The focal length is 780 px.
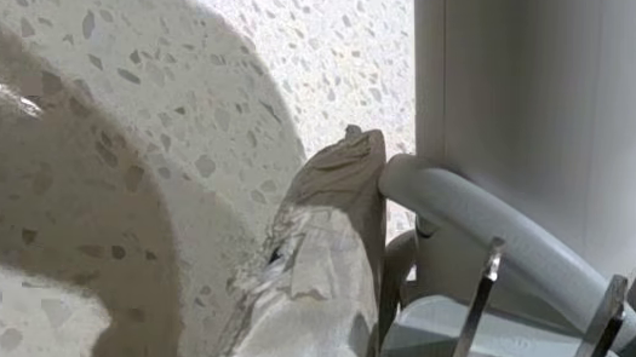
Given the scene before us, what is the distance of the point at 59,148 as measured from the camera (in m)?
0.13

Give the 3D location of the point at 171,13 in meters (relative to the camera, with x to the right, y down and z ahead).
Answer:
(-0.029, -0.033, 0.168)

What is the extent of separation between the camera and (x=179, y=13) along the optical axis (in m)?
0.17

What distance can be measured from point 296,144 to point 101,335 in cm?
7.4

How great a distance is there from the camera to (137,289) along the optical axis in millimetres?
131

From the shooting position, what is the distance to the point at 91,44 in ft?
0.48

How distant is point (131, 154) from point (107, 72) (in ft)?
0.05

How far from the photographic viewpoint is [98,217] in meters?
0.13

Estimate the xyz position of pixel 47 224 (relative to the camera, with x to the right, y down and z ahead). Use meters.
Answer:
(-0.039, 0.007, 0.124)

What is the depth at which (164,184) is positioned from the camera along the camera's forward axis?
5.73 inches

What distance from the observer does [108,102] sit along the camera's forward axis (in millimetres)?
144

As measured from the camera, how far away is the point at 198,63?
0.17m

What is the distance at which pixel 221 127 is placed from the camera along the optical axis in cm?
16.5

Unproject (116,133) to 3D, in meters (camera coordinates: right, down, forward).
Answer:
(-0.034, -0.008, 0.142)
